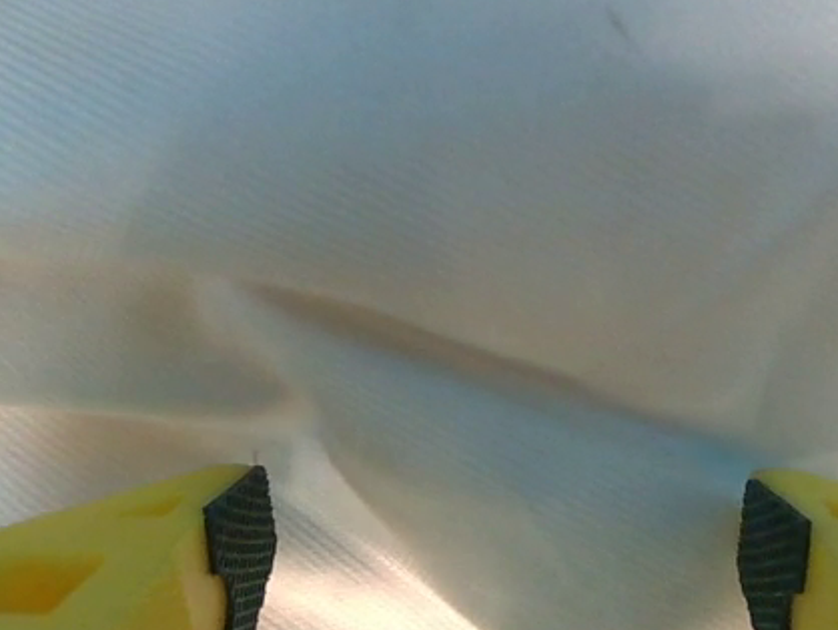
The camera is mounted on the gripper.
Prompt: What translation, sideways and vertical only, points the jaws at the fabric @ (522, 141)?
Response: 0.2 cm to the right, 3.8 cm up.

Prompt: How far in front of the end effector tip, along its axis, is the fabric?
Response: 2.2 cm.

